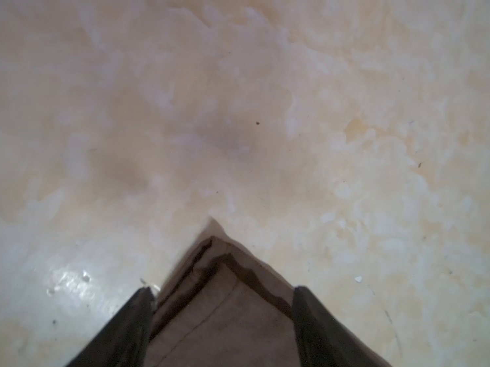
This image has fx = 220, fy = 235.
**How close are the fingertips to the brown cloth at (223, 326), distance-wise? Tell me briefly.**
About 74mm.

